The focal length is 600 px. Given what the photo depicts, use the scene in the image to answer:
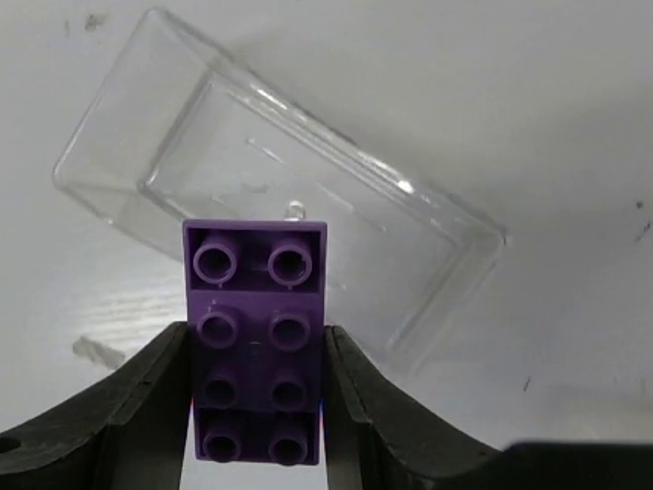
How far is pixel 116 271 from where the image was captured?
0.960 ft

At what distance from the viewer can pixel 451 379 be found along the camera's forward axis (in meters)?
0.273

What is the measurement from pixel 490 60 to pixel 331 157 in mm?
82

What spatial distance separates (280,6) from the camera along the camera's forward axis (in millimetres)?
282

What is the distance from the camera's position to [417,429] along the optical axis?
0.273ft

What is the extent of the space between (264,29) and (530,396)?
207 mm

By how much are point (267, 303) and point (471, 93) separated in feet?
0.580

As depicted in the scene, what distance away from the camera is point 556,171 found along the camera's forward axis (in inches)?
10.50

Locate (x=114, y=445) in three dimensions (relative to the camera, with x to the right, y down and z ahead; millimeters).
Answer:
(-28, 27, 76)

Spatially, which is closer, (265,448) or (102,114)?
(265,448)

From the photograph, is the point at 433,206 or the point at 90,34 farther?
the point at 90,34

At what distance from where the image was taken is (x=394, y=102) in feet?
0.903

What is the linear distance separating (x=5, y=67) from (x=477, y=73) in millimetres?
236

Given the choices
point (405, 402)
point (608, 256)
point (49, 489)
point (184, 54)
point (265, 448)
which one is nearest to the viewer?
point (49, 489)

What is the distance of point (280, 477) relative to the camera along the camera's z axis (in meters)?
0.282

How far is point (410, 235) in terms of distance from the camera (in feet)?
0.902

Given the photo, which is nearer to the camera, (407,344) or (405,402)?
(405,402)

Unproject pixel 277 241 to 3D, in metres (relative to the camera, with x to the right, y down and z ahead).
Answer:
(-0.011, -0.001, 0.133)

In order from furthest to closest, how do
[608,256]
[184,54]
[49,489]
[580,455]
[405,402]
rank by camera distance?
[184,54] > [608,256] > [405,402] > [49,489] > [580,455]

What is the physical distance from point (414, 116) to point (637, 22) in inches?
3.88

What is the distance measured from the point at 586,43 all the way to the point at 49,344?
0.954 ft

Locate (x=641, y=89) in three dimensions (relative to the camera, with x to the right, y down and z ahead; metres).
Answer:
(0.132, -0.066, 0.263)

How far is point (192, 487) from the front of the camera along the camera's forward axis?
0.288 metres
